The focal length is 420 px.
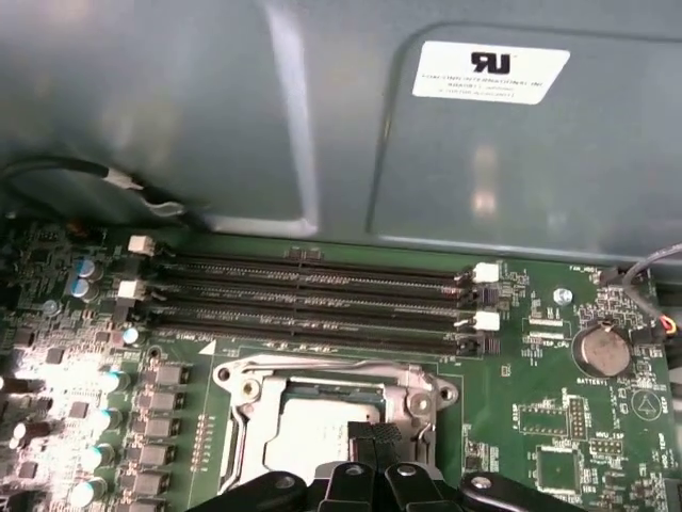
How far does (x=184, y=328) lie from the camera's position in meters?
0.184

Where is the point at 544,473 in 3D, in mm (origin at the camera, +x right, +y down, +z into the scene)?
(82, 85, 168)

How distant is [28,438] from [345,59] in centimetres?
19.0

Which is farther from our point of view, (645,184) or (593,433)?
(593,433)

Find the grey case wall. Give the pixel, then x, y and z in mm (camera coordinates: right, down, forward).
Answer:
(320, 106), at (-5, -40, 107)

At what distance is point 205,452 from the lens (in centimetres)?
17.0

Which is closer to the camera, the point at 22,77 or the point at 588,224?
the point at 22,77

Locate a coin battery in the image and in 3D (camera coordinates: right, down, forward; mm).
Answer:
[601,350], at (110, 37, 177)

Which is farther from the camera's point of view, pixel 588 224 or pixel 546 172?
pixel 588 224

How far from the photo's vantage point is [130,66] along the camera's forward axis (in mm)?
104

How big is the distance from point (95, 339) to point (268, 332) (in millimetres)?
76

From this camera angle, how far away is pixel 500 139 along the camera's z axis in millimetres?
114

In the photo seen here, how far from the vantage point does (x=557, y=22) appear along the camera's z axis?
0.255 feet

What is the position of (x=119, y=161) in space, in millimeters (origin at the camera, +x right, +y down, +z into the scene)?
(-80, -36, 150)

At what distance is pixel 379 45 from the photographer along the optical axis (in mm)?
87

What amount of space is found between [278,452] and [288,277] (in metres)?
0.072

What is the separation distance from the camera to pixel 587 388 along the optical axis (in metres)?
0.178

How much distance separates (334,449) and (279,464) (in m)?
0.022

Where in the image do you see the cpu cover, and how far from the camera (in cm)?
(396, 403), 16.9 cm

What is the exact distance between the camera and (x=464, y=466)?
169mm
